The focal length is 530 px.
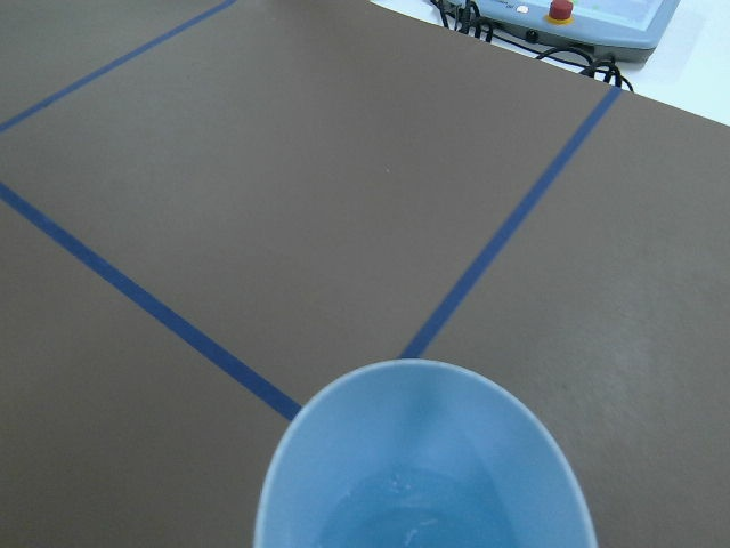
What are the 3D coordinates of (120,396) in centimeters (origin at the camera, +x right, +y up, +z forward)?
(-13.7, -7.0, 29.4)

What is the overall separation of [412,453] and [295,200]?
0.793 ft

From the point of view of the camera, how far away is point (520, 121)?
1.430 feet

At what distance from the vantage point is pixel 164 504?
0.852 ft

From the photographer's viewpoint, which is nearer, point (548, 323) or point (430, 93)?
point (548, 323)

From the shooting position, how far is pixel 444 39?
1.690 ft

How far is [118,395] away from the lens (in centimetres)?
29.4

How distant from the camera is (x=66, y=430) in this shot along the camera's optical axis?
28.2cm

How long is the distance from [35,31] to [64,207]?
0.918 feet

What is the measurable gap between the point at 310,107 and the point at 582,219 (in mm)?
239

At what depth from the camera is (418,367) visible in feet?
0.534

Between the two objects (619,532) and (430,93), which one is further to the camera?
(430,93)

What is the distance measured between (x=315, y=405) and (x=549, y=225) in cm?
26.5

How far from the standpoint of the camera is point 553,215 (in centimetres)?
37.3

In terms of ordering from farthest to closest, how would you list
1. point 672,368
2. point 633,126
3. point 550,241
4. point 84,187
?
point 633,126 → point 84,187 → point 550,241 → point 672,368

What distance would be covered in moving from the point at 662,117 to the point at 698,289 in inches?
7.03

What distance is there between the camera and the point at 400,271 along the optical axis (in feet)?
1.130

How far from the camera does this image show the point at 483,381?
165 millimetres

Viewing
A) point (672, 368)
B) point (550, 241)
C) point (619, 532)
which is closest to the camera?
point (619, 532)

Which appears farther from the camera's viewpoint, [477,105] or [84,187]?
[477,105]

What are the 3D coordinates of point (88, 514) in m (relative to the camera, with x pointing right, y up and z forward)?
(-0.136, -0.119, 0.257)

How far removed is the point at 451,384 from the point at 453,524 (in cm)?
6.0

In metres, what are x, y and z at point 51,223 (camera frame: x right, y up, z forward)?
(-0.223, 0.035, 0.373)
